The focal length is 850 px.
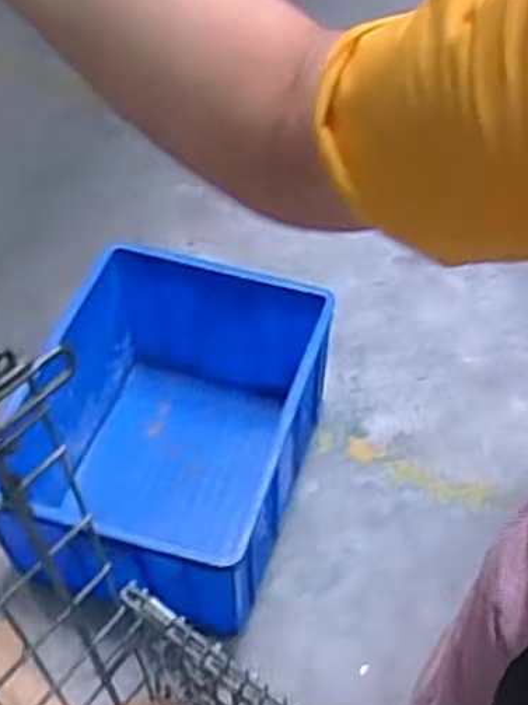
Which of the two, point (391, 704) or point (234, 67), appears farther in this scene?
point (391, 704)

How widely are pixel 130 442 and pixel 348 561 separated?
43.4 centimetres

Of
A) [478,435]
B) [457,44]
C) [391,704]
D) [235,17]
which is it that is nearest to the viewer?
[457,44]

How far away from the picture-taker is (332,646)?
1.29 m

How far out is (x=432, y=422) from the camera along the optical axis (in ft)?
5.09

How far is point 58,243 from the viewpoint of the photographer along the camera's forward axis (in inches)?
78.54

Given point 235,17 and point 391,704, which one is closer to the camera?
point 235,17

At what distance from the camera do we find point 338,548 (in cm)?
139.4

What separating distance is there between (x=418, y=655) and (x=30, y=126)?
5.005 ft

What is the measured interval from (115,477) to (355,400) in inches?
17.70

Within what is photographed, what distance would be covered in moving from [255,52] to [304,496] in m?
1.15

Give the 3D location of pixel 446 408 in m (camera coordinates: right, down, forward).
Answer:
(0.340, 0.105, 1.568)

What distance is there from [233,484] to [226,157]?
1.11 meters

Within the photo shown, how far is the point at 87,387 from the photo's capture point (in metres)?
1.52

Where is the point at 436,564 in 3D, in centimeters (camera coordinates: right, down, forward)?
(28.5, 35.0, 137.0)

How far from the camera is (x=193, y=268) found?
1507 millimetres

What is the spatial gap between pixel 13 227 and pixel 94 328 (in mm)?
611

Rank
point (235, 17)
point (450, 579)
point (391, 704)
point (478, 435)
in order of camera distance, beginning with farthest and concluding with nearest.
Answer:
point (478, 435) > point (450, 579) > point (391, 704) > point (235, 17)

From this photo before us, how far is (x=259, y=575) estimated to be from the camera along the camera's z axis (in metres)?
1.36

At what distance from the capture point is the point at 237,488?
1444 mm

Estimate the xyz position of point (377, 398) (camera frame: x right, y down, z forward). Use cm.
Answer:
(21.2, 8.7, 157.4)

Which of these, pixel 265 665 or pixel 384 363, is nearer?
pixel 265 665

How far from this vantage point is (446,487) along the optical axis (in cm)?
146.0
